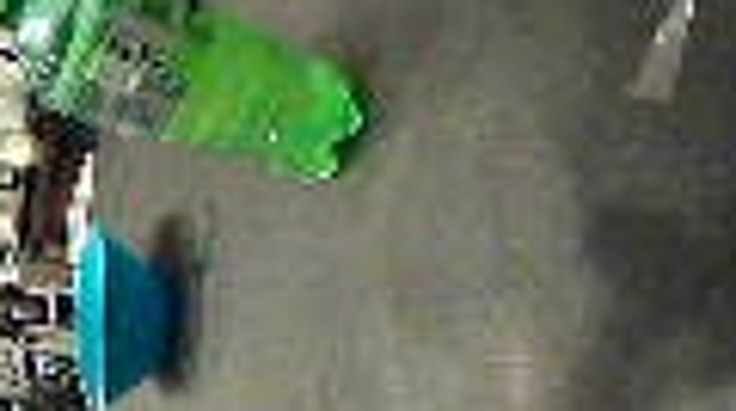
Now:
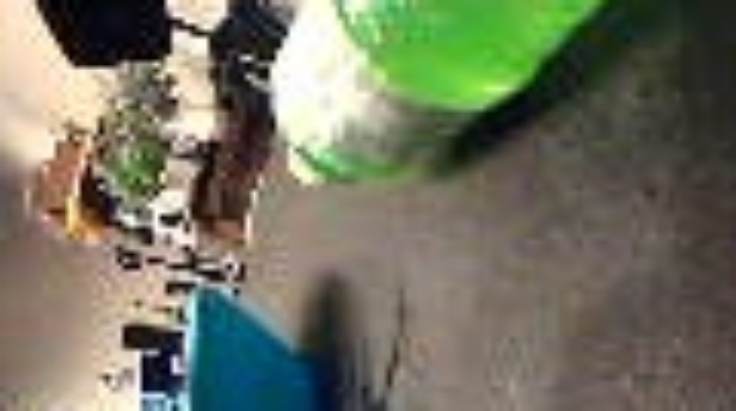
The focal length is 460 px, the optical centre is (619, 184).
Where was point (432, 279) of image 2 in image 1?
[227, 187]
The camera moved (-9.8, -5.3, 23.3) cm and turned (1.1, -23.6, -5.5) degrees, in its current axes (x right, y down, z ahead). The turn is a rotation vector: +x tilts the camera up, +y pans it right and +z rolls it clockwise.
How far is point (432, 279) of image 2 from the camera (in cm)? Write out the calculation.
Same point in image 1: (227, 187)
Lens distortion: too large to triangulate
Depth ~ 17.4 cm
